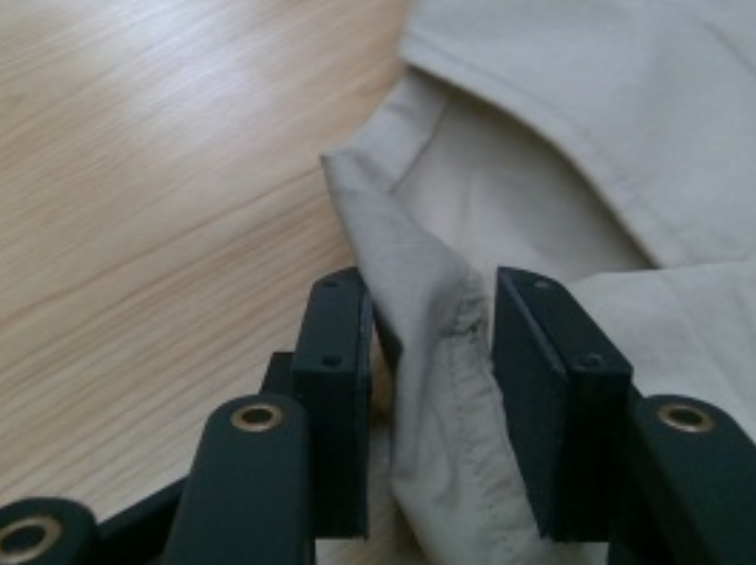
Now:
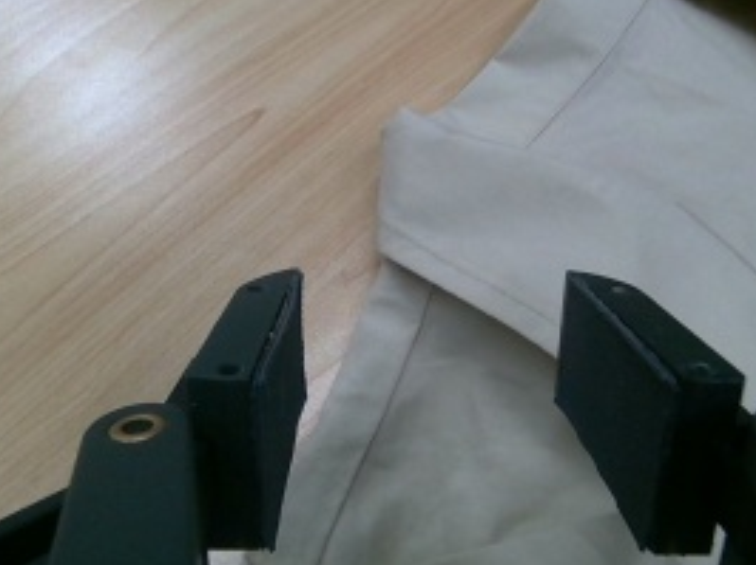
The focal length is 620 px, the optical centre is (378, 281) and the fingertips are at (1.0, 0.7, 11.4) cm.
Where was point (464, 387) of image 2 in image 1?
[462, 188]
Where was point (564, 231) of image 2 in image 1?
[580, 37]
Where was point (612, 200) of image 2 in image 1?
[635, 8]
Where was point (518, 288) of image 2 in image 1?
[527, 81]
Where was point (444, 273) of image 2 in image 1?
[457, 71]
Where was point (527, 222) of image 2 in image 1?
[546, 29]
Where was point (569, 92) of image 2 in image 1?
out of view
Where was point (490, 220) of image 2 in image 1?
[510, 27]
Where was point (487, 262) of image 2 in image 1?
[501, 61]
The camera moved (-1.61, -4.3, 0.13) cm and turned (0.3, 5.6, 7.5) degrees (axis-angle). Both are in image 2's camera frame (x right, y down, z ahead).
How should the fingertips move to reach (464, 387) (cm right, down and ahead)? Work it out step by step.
In image 1: (462, 188)
Lens distortion: small
With the camera's turn undone = (462, 188) rotated by (-0.3, -5.6, -7.5) degrees = (389, 186)
Parallax in y = 186 - 387 = -201 px
Pixels from centre = 186 - 281 = -95 px
Depth = (focal length × move down - pixels from centre × move ahead) / parallax = (620 × (-4.3) - (-95) × 0.13) / (-201) = (-2666 - (-12.35)) / (-201) = -2653.65 / (-201) = 13.2 cm
Right of the camera = (x - centre x) × depth / focal length = (464 - 378) × 13.2 / 620 = 1.8 cm
Down from the camera = (y - centre y) × depth / focal length = (387 - 281) × 13.2 / 620 = 2.3 cm
From the fingertips = (right, down, depth) - fingertips = (1.8, 2.3, 13.2) - (1.0, 0.7, 11.4) = (0.8, 1.6, 1.8) cm
Is that point where the fingertips would close? no
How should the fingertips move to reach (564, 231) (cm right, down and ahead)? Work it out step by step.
In image 1: (580, 37)
Lens distortion: small
With the camera's turn undone = (580, 37) rotated by (-0.3, -5.6, -7.5) degrees = (483, 27)
Parallax in y = 27 - 231 = -204 px
Pixels from centre = 27 - 281 = -254 px
Depth = (focal length × move down - pixels from centre × move ahead) / parallax = (620 × (-4.3) - (-254) × 0.13) / (-204) = (-2666 - (-33.02)) / (-204) = -2632.98 / (-204) = 12.9 cm
Right of the camera = (x - centre x) × depth / focal length = (564 - 378) × 12.9 / 620 = 3.9 cm
Down from the camera = (y - centre y) × depth / focal length = (231 - 281) × 12.9 / 620 = -1.0 cm
From the fingertips = (right, down, depth) - fingertips = (3.9, -1.0, 12.9) - (1.0, 0.7, 11.4) = (2.9, -1.7, 1.5) cm
Is that point where the fingertips would close? no
